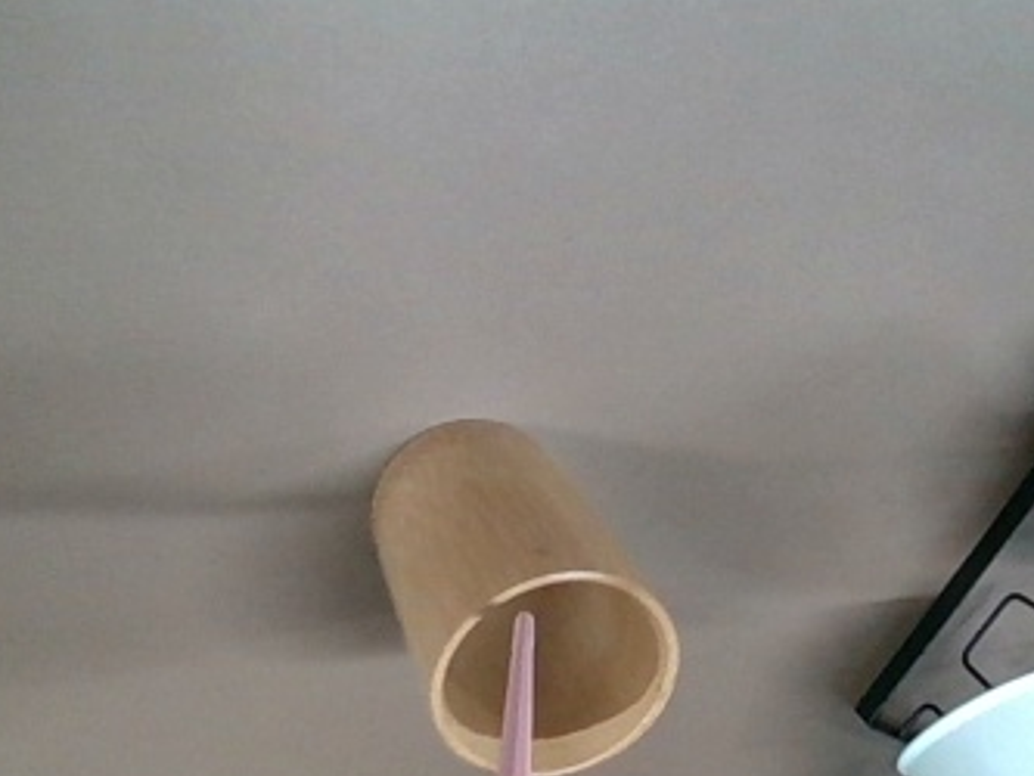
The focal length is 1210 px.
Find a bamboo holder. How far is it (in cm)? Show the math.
Location: (485, 535)
Endpoints: (404, 634), (624, 558)
Size in pixels = sqrt((624 - 404)**2 + (634 - 558)**2) = 233 px
Real size ~ 7.7 cm
Depth = focal length * real size / size in pixels = 1210 * 7.7 / 233 = 40.0 cm
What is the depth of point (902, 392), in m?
0.525
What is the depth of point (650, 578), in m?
0.533
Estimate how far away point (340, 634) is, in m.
0.501
